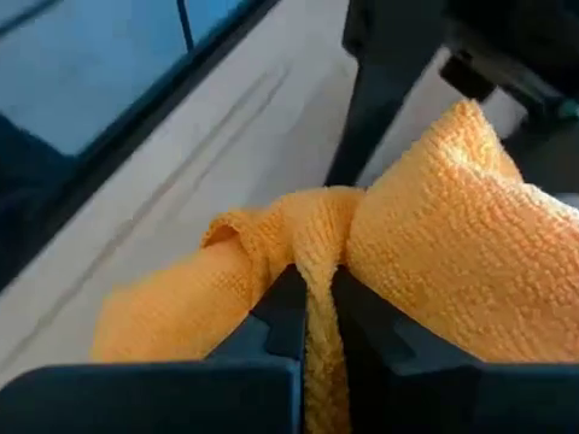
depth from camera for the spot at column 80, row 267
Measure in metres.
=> 0.125 m.
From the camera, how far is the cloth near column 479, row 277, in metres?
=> 0.086 m.
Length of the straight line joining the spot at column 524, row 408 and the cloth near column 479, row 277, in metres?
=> 0.053 m.
